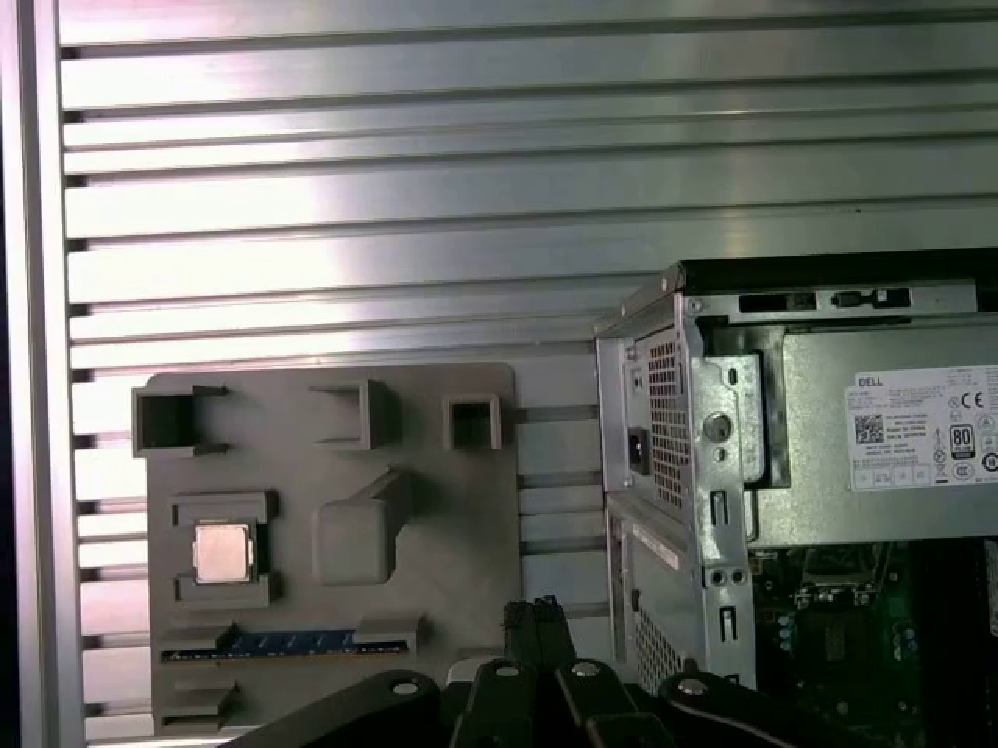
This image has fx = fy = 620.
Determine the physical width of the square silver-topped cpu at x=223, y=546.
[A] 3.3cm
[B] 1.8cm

[A] 3.3cm

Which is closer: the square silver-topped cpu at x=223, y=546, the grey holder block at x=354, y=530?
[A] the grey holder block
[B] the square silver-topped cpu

[A] the grey holder block

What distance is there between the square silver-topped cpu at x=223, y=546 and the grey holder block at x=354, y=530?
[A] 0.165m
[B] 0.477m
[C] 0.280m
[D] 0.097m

[A] 0.165m

